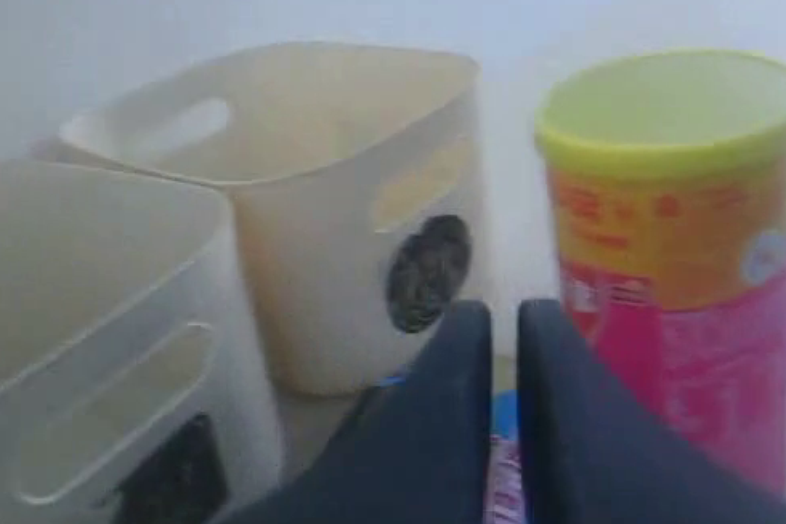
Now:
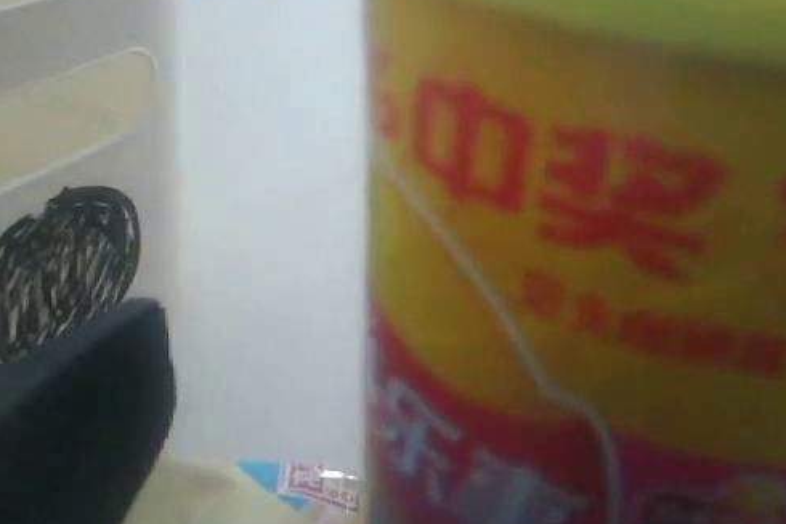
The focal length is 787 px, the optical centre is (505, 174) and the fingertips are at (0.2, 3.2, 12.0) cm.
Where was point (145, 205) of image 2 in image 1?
[470, 221]
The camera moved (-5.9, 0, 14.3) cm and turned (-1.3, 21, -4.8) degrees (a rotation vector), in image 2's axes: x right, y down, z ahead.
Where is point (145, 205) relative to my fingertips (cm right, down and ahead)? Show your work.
Match in image 1: (470, 221)
Lens distortion: small, but the point shifts too little to triangulate reliably
Depth by eye ≈ 27.9 cm
Right of the camera ≈ -12.6 cm
Down from the camera ≈ 1.1 cm
From the fingertips = (right, down, depth) - fingertips = (-12.6, 1.1, 27.9) - (0.2, 3.2, 12.0) = (-12.8, -2.1, 15.9) cm
If I closed now, would that point be between the fingertips? no
